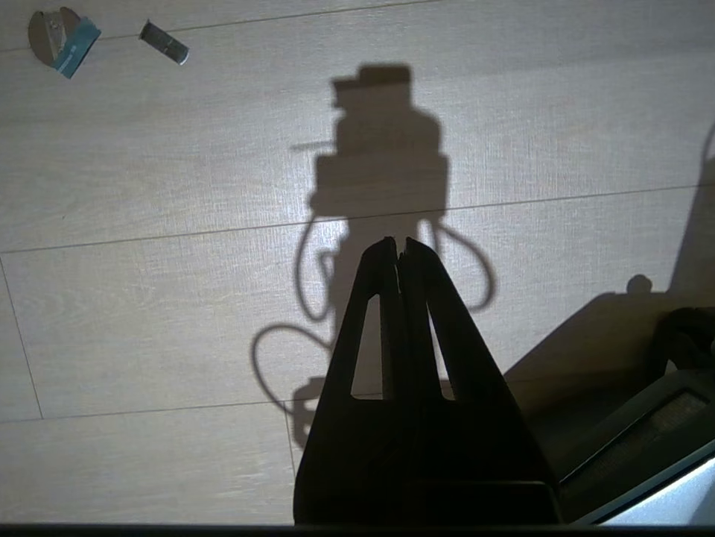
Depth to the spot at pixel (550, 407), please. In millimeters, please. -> around 542 millimeters
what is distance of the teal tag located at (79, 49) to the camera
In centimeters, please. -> around 46.5 centimeters
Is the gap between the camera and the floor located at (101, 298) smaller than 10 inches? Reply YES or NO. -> NO
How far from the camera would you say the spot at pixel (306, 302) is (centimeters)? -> around 52.0 centimeters
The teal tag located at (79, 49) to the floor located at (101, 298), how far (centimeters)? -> around 25.1 centimeters
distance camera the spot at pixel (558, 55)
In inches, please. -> around 18.2 inches
